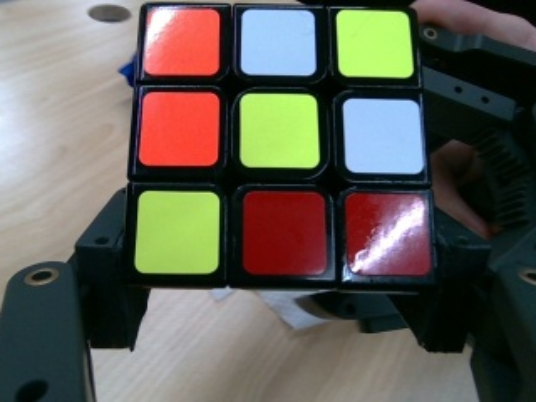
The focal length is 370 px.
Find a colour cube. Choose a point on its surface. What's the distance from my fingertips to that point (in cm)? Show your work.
Where the fingertips would meet: pixel (256, 207), depth ≈ 11.2 cm
Colour cube: pixel (280, 203), depth ≈ 7.5 cm
Forward = object depth − fingertip depth = 7.5 − 11.2 = -3.7 cm
Right of the fingertips ≈ 0.2 cm
Down from the fingertips ≈ -0.1 cm
Straight-line distance = √(forward² + right² + down²) = √((-3.7)² + 0.2² + (-0.1)²) = 3.7 cm
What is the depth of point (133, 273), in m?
0.076
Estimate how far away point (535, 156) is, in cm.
12.7
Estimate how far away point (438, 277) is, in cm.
7.4
